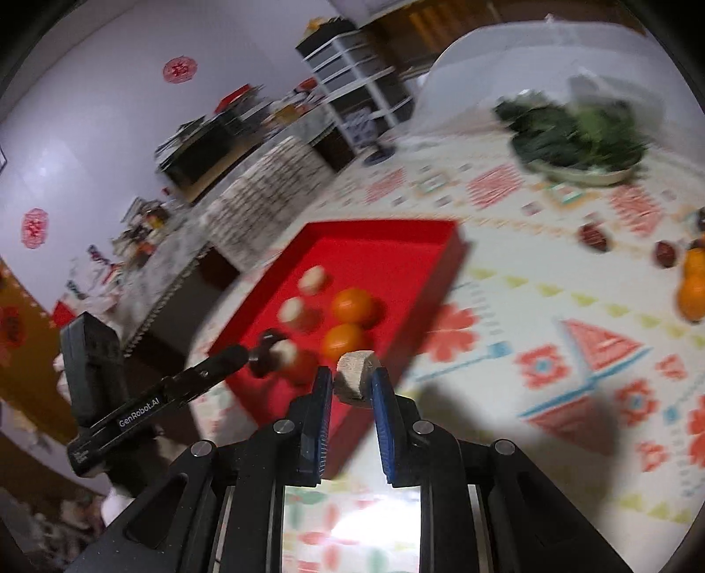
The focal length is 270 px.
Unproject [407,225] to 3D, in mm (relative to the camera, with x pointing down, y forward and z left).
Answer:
(-79, 259, -59)

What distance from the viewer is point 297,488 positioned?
0.176m

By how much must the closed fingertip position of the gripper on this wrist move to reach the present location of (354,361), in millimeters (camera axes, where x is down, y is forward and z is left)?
(-11, -8, -2)

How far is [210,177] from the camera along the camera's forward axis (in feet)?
3.602

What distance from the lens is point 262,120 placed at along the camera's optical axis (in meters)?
1.321

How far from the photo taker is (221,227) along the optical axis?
2.029 ft

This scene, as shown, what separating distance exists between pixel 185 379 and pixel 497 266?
0.254 metres

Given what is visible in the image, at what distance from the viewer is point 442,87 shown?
359 mm

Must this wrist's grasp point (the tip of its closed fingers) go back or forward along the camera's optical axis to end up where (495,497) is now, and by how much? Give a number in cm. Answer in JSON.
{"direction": "back", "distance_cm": 8.0}

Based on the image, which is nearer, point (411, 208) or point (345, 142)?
point (411, 208)

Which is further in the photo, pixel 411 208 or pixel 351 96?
pixel 351 96

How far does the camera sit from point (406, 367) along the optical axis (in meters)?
0.196

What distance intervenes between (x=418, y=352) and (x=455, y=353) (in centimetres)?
2.9

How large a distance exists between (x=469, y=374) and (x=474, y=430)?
4.0 centimetres

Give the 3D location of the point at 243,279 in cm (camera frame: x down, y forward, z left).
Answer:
(-4.7, 47.4, 19.5)

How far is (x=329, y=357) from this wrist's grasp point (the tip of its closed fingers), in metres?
0.086

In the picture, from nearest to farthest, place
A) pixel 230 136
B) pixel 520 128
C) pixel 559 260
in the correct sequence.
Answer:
pixel 559 260 → pixel 520 128 → pixel 230 136

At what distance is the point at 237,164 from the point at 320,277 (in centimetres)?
122.4

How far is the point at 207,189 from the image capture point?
3.628ft

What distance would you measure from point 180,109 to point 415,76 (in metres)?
1.450

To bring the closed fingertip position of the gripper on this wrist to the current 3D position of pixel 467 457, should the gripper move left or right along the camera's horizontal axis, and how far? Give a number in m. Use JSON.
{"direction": "right", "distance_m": 0.035}

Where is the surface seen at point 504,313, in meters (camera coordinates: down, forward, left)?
(0.007, 0.179, -0.116)

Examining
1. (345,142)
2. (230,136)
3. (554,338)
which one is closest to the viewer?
(554,338)

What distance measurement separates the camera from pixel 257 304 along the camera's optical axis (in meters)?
0.348

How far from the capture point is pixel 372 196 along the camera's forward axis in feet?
1.314

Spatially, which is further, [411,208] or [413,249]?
[411,208]

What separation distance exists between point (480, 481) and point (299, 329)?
0.748ft
